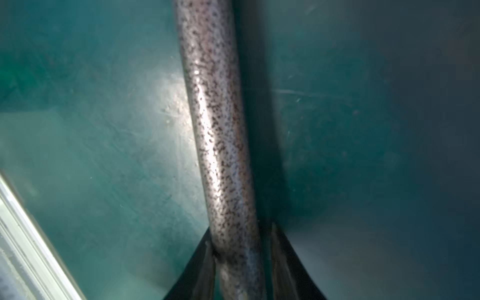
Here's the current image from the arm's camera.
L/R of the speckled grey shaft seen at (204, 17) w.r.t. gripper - Left
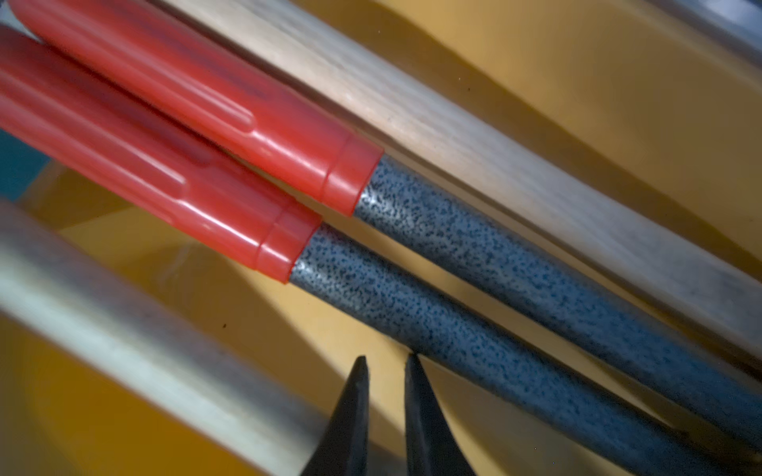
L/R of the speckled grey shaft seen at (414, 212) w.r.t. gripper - Right
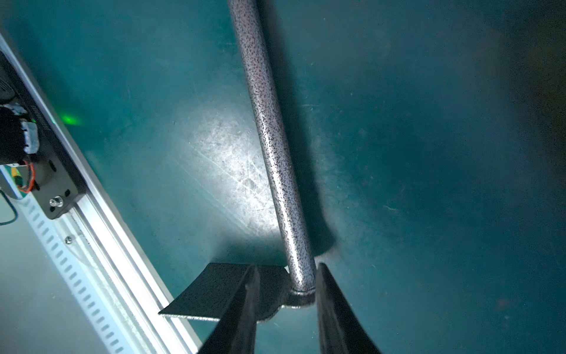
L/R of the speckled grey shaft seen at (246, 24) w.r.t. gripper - Left
